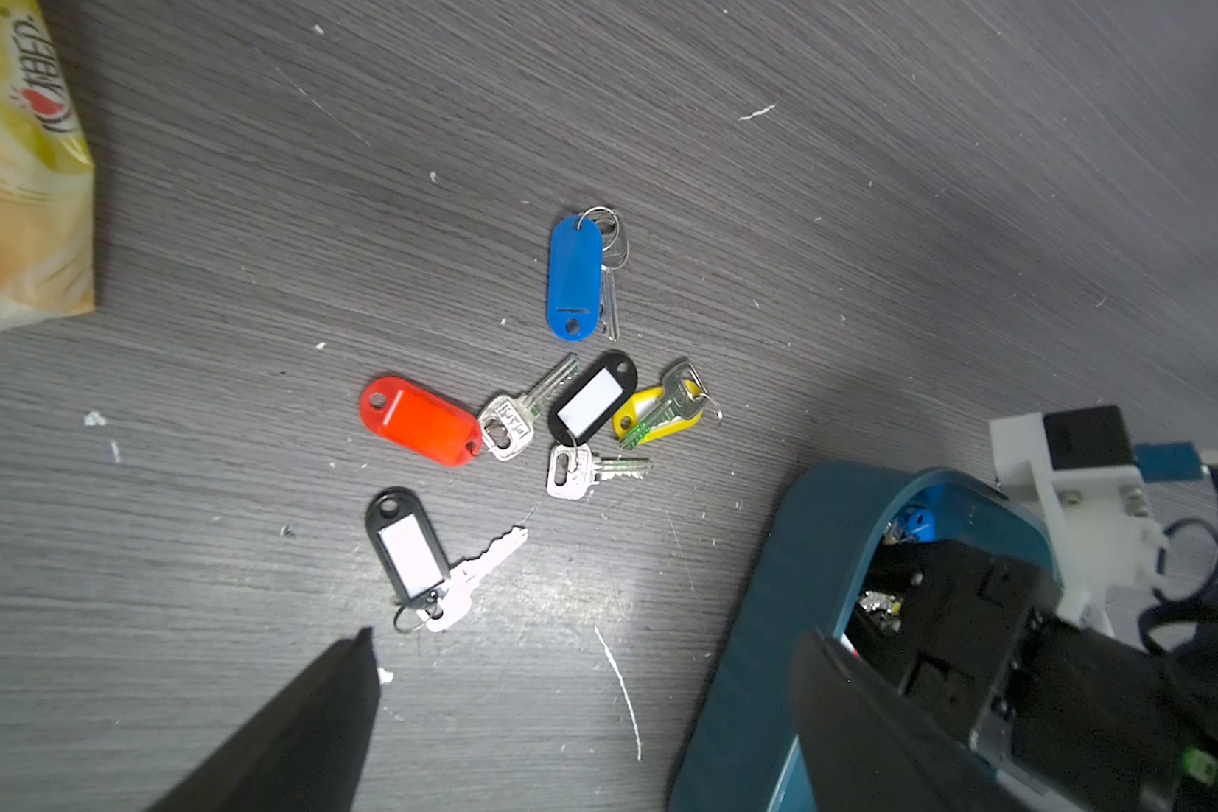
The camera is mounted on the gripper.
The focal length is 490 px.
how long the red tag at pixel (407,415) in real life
5.0 cm
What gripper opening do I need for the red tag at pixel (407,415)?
2.2 cm
